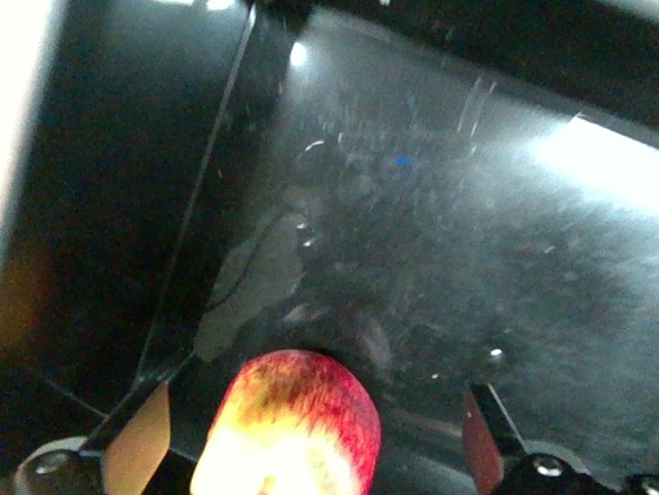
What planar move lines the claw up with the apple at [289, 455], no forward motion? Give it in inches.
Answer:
0.3 left; 0.5 down
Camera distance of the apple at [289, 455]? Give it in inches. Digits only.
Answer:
6.4
